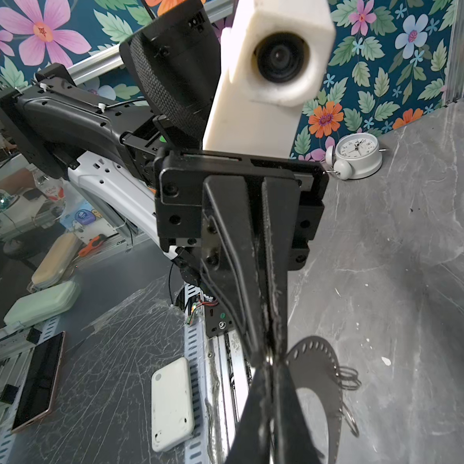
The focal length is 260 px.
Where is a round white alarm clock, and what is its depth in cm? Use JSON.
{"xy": [355, 160], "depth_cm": 62.5}
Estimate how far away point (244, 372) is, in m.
0.085
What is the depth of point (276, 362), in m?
0.091
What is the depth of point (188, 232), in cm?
15.2
